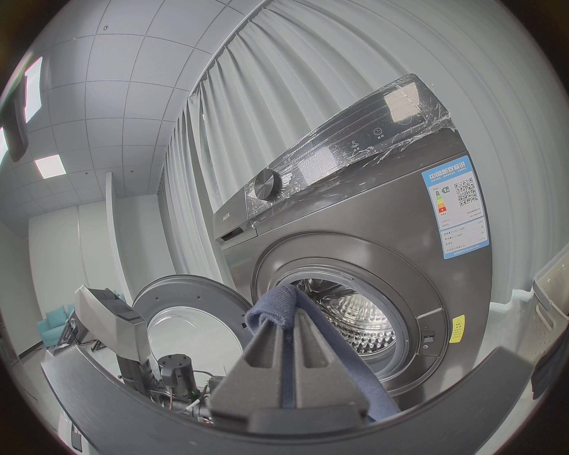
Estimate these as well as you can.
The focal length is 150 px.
What distance is point (325, 218) from the camera at? I need it in mm. Leave out the unit.
Answer: 229
What's the distance from my viewpoint to point (351, 323)? I need it in mm. Leave out the unit.
Answer: 518
Order point (188, 345) and point (202, 154) by distance to the camera: which is closest?
Answer: point (188, 345)
farther from camera: point (412, 219) than point (163, 241)?
Answer: no
How far off is point (334, 123) from whoever took this picture? I need it in mm. Leave out the unit.
Answer: 192
what is distance between point (412, 219) and point (188, 345)
I need it in mm. Leave out the unit.
Answer: 575
